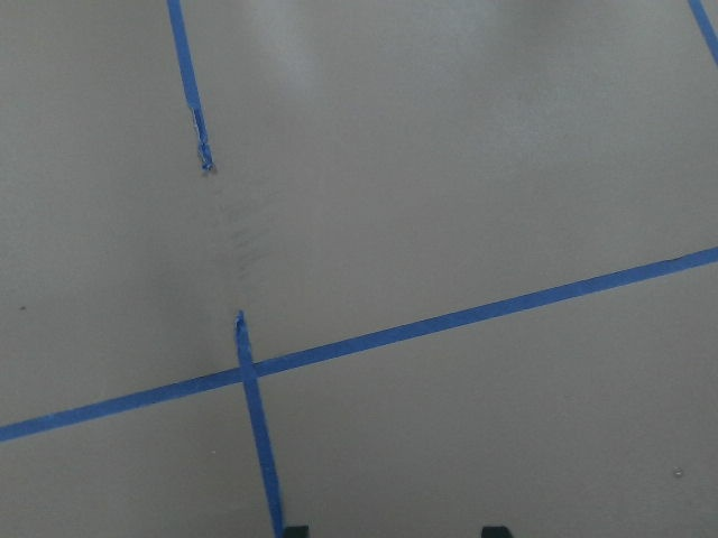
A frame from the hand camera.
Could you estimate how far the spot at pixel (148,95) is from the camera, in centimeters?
40

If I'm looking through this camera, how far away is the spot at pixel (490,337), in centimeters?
36

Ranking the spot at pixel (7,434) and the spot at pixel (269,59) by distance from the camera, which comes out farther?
spot at pixel (269,59)

